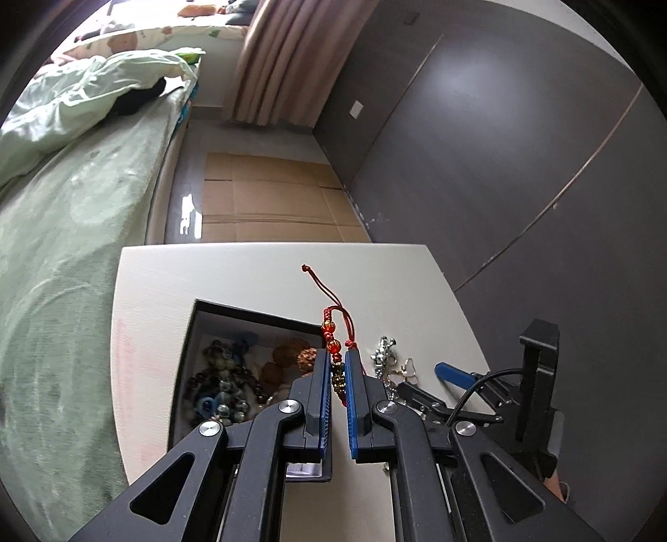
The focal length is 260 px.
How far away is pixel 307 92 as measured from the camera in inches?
45.96

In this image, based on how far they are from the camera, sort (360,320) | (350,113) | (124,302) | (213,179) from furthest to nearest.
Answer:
1. (350,113)
2. (213,179)
3. (360,320)
4. (124,302)

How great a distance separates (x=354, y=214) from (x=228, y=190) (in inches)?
22.30

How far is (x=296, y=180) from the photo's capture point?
3.693 ft

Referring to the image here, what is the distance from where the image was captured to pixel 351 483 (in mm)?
177

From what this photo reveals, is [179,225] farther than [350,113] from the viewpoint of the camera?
No

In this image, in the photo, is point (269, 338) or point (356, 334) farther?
point (356, 334)

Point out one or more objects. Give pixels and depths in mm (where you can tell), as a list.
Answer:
- green cover (54, 234)
- open black jewelry box (188, 346): 149 mm
- red cord bracelet (330, 340)
- floor (271, 200): 983 mm

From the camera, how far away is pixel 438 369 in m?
0.274

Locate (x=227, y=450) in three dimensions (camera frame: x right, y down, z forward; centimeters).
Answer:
(-3.2, 4.8, 6.1)

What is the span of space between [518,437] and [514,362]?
57.6 cm

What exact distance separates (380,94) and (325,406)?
1.253m

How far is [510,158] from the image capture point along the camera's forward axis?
51.0cm

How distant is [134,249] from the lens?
0.207m

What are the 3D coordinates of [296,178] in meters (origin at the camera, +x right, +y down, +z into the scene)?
(-0.186, -0.529, 1.134)

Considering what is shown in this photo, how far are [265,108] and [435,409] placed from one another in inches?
61.27

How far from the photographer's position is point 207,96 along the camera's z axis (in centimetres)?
104.6

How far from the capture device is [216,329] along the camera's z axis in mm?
184
